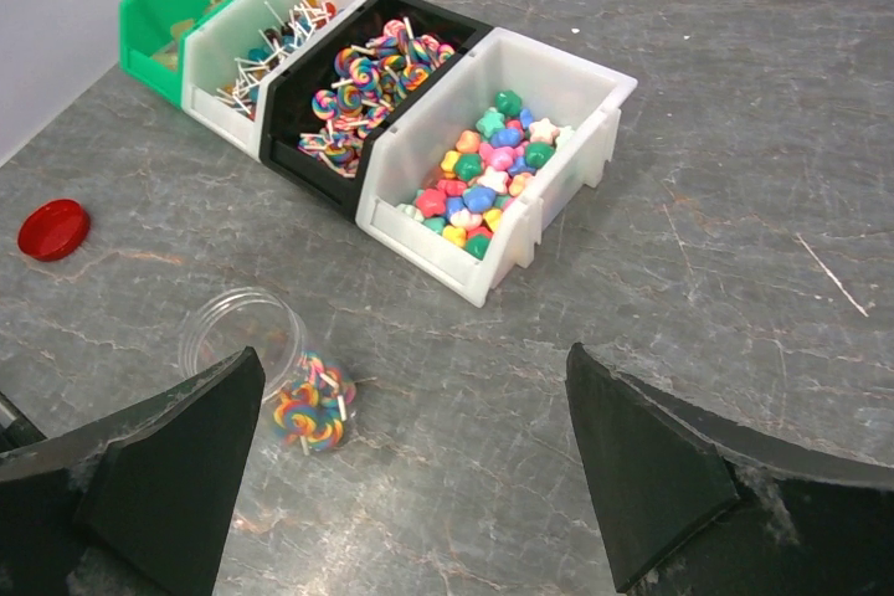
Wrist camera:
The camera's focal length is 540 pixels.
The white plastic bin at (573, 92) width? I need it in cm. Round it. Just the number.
13
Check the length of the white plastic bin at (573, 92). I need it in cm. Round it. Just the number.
19
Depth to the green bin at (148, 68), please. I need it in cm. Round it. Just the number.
54
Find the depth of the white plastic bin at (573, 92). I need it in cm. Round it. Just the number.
39
